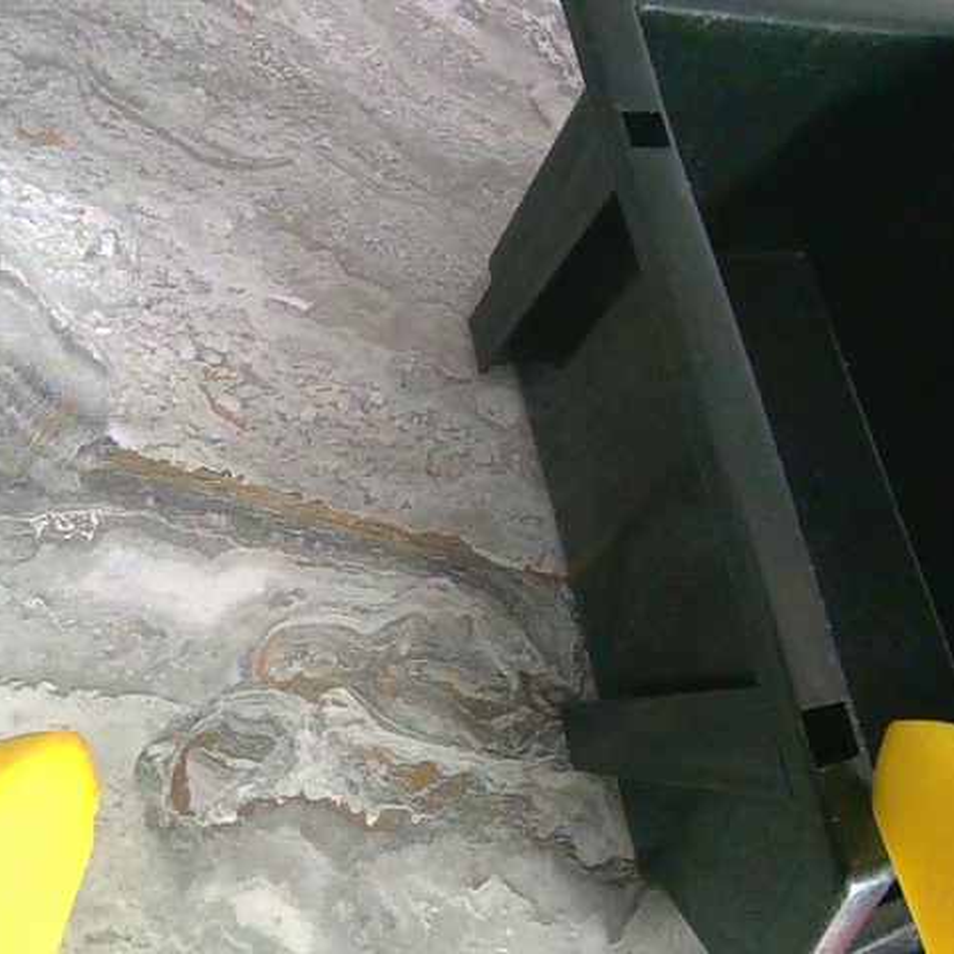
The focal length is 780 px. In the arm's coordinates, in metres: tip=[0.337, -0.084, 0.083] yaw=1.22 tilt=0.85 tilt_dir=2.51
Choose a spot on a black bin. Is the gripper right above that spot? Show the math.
Black bin: at (678, 497)
Where the gripper would land: (375, 770)
Error right in the picture ~ 0.037 m
Error up in the picture ~ 0.041 m
Picture right, in the arm's axes = (cos(yaw), sin(yaw)) = (cos(1.22), sin(1.22)) = (0.344, 0.939)
Picture up, in the arm's axes = (-sin(yaw), cos(yaw)) = (-0.939, 0.344)
Move = error right * picture right + error up * picture up = 0.037 * (0.344, 0.939) + 0.041 * (-0.939, 0.344) = (-0.026, 0.049) m
Target = tip + move = (0.337, -0.084) + (-0.026, 0.049) = (0.311, -0.035) m
Length of the move = sqrt((-0.026)**2 + 0.049**2) = 0.055 m
Lined up (within 0.02 m)? 0.055 >= 0.02, so no
